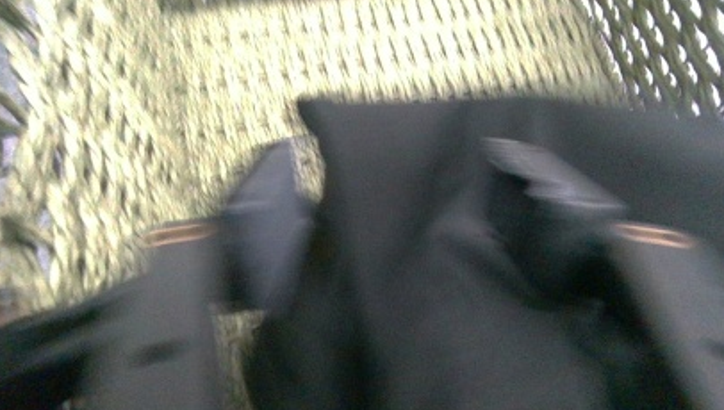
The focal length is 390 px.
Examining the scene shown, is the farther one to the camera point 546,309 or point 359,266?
point 359,266

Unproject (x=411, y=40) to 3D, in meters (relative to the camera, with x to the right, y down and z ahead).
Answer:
(0.028, -0.094, 0.221)

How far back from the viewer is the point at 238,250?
7.6 centimetres

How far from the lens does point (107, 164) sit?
0.111 meters

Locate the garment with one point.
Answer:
(416, 259)

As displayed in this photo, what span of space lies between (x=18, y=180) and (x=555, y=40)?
0.263 m

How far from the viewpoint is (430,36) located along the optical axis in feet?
0.732

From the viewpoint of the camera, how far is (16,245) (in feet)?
0.239

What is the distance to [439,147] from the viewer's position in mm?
181

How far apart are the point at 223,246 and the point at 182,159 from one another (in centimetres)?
12.1

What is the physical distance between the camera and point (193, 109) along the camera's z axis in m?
0.193

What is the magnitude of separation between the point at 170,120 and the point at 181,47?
0.052 meters

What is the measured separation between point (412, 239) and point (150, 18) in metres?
0.156

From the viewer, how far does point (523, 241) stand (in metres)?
0.093

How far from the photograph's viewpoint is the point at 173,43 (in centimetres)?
20.2

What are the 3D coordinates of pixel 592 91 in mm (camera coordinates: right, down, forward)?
(137, -67, 228)

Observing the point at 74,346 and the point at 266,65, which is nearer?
the point at 74,346

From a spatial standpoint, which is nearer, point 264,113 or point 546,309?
point 546,309
